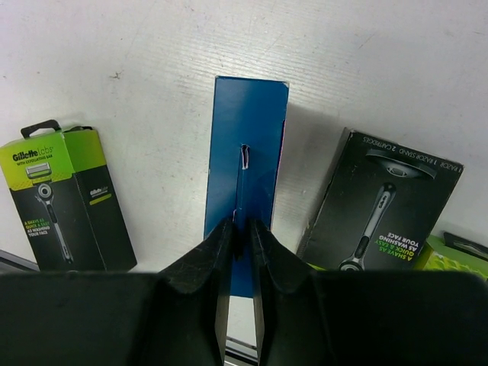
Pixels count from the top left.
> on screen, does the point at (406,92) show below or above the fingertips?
above
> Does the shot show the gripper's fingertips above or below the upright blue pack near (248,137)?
below
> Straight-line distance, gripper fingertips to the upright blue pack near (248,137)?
approximately 1.6 inches
